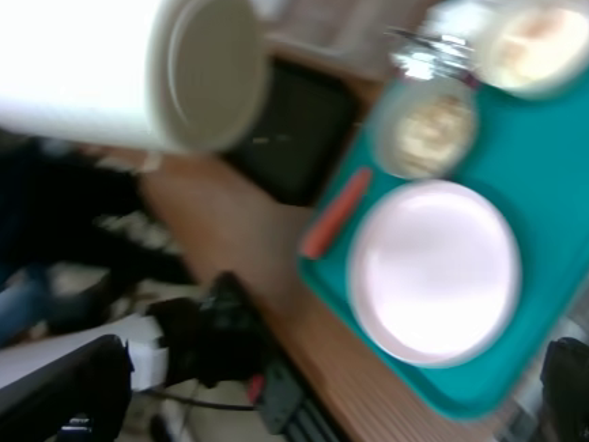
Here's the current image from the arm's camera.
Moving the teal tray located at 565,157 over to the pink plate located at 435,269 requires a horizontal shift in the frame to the left.
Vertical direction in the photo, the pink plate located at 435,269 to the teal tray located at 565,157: up.
